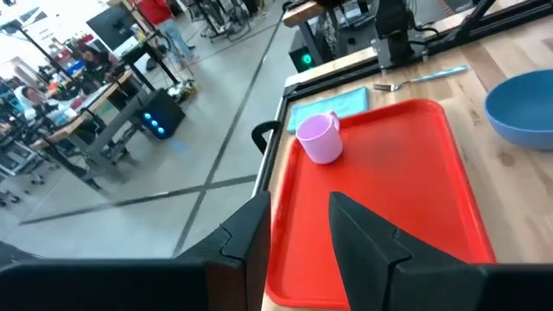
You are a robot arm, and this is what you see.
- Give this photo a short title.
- Robot gripper above a tabletop tray
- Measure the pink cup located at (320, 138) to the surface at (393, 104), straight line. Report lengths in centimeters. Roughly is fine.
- ~20 centimetres
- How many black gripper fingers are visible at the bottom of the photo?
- Two
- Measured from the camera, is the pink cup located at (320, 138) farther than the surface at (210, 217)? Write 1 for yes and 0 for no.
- 0
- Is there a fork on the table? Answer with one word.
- Yes
